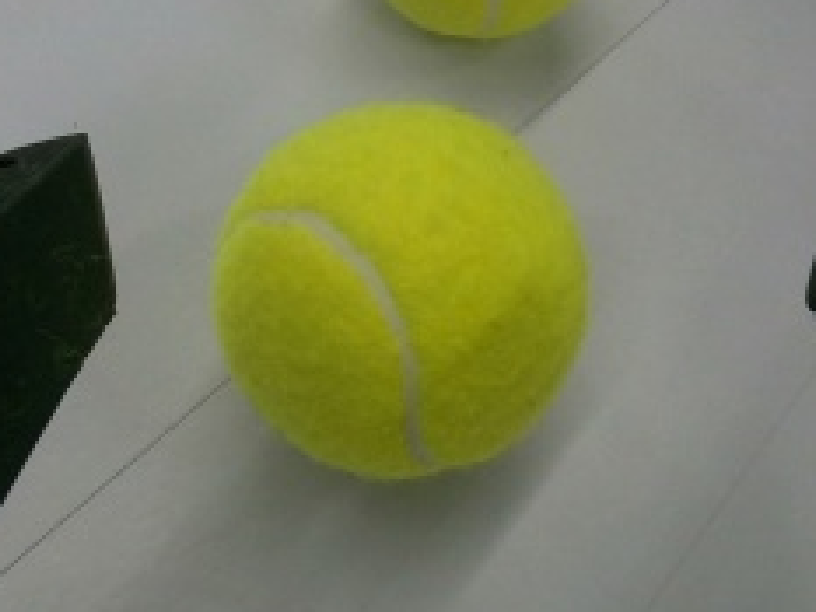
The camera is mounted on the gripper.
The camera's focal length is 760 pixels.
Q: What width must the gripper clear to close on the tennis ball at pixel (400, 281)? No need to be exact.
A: Approx. 6 centimeters
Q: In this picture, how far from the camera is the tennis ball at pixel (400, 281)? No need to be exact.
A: Approx. 11 centimeters
